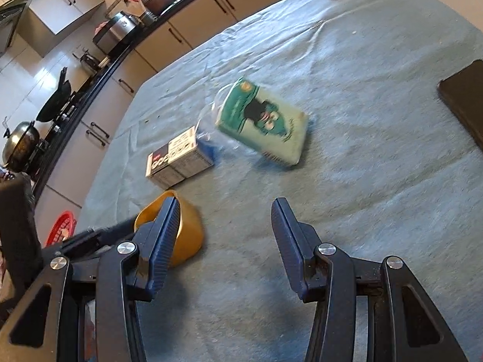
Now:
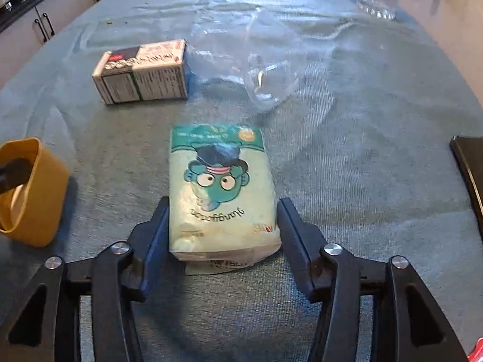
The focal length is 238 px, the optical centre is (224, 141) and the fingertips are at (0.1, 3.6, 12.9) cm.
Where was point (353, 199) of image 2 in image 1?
[340, 195]
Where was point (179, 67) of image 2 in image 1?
[196, 149]
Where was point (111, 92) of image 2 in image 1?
[164, 181]
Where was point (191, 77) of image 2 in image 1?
[213, 148]
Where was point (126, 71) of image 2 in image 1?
[165, 165]
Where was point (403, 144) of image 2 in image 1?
[386, 122]
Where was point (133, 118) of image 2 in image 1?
[184, 193]
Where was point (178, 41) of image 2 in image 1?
[191, 129]
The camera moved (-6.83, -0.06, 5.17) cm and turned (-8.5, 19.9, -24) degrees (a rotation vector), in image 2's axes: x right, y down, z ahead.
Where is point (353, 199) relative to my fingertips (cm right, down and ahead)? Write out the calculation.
Match in image 1: (340, 195)
Lens distortion: noticeable, but triangulation still works here
With the camera's turn undone = (340, 195) rotated by (8.5, -19.9, 24) degrees = (229, 178)
Shift in x = 229 - 353 = -124 px
Pixels from centre = 229 - 224 = 5 px
Depth = (focal length * move right - pixels from centre * move ahead) / shift = (238 * (-6.83) - 5 * 5.17) / (-124) = (-1625.54 - 25.85) / (-124) = -1651.39 / (-124) = 13.3 cm
Right of the camera ~ 8.2 cm
Down from the camera ~ 3.8 cm
Offset = (right, down, depth) - fingertips = (8.2, 3.8, 13.3) - (0.1, 3.6, 12.9) = (8.1, 0.2, 0.4) cm
Between the fingers? no
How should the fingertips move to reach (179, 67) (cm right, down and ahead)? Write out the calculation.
Match in image 1: (196, 149)
Lens distortion: small
With the camera's turn undone = (196, 149) rotated by (8.5, -19.9, 24) degrees = (113, 81)
Shift in x = 113 - 179 = -66 px
Pixels from centre = 113 - 224 = -111 px
Depth = (focal length * move right - pixels from centre * move ahead) / shift = (238 * (-6.83) - (-111) * 5.17) / (-66) = (-1625.54 - (-573.87)) / (-66) = -1051.67 / (-66) = 15.9 cm
Right of the camera ~ -3.2 cm
Down from the camera ~ -5.2 cm
Offset = (right, down, depth) - fingertips = (-3.2, -5.2, 15.9) - (0.1, 3.6, 12.9) = (-3.3, -8.8, 3.0) cm
Between the fingers? no
